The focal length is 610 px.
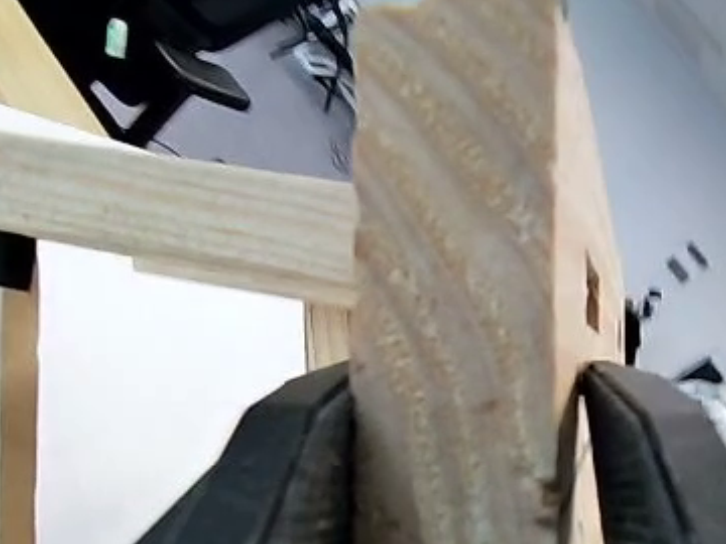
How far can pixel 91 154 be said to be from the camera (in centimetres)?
12.4

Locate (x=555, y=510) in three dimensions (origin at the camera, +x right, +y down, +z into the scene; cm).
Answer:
(2.4, 3.0, 7.1)

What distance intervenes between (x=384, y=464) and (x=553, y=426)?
0.93 inches

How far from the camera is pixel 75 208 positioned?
0.124m

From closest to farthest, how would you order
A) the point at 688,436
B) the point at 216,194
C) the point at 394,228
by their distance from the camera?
the point at 688,436 < the point at 394,228 < the point at 216,194

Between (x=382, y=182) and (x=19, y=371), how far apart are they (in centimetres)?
9.1

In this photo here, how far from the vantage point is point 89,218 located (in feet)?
0.402

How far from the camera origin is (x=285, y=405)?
82mm

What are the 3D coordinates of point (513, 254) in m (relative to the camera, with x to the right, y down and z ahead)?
(0.020, -0.002, 0.080)

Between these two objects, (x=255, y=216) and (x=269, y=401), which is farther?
(x=255, y=216)

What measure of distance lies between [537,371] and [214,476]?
0.040 metres

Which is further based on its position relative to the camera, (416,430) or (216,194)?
(216,194)

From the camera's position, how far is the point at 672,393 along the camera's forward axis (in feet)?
0.248

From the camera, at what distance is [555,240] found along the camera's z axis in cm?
7.9

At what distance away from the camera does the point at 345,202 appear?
103 mm

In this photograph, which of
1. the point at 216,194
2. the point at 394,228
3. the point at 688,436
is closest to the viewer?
the point at 688,436

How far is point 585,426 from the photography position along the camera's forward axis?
0.095m

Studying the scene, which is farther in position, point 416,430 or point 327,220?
point 327,220

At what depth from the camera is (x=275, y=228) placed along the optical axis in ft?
0.351

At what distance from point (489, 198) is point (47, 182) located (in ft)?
0.284

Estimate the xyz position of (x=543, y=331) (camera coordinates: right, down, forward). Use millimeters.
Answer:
(23, 8, 76)

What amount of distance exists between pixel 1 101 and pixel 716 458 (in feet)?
2.145

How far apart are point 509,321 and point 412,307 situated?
0.045 ft
